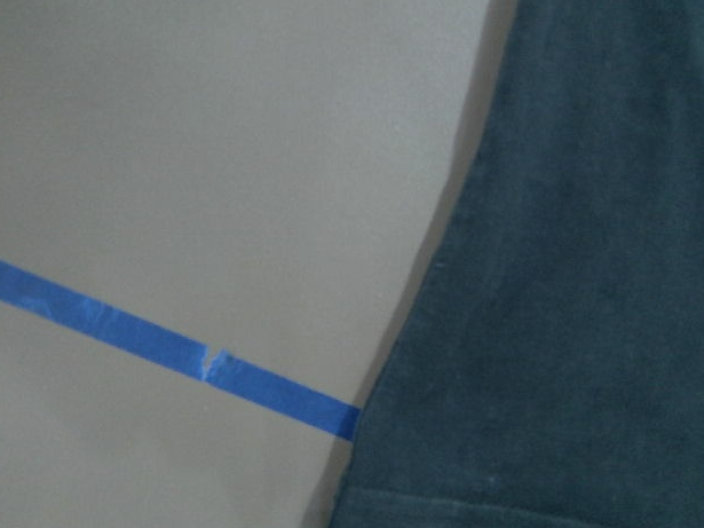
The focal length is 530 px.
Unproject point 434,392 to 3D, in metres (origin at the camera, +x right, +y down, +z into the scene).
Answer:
(0.026, 0.040, 0.165)

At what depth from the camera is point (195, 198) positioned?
0.506 feet

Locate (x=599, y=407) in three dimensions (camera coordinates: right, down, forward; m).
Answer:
(0.081, 0.047, 0.174)

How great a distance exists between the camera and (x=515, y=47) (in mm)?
165

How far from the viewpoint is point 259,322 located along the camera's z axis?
15.8cm

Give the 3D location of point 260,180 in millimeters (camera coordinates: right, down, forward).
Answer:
(-27, -25, 157)

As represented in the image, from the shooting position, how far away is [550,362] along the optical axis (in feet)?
0.56

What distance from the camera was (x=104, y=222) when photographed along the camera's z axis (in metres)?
0.15

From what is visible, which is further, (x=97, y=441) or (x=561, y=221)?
(x=561, y=221)

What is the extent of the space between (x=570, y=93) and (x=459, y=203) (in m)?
0.05

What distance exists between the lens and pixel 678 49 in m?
0.18

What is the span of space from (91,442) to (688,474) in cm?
19.3

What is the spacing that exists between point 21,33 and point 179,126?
4.8 centimetres

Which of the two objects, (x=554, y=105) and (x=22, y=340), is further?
(x=554, y=105)

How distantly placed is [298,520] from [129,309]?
0.262ft

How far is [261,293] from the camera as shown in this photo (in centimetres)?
15.8

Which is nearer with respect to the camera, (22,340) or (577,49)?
(22,340)

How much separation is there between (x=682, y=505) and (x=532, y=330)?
8.4 cm

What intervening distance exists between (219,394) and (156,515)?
0.04 meters

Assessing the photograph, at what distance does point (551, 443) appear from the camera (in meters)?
0.17

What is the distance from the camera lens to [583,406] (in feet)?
0.57
